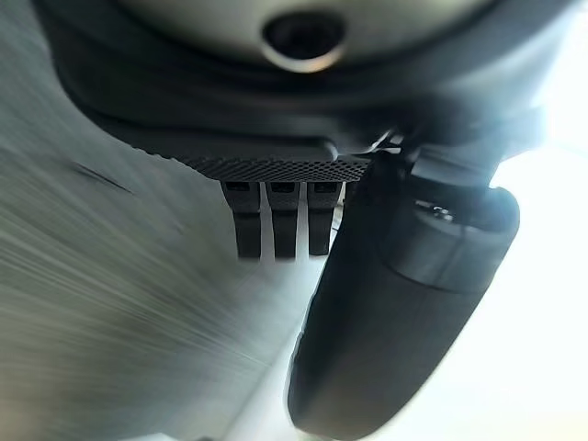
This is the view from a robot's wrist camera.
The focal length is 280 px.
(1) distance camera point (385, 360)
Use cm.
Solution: around 7.9 cm
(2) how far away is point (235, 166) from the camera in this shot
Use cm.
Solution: around 8.9 cm
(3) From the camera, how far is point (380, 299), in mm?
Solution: around 69 mm
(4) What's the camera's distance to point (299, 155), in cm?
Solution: around 6.2 cm
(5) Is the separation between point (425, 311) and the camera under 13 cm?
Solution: yes
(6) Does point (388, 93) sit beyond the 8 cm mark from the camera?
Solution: no
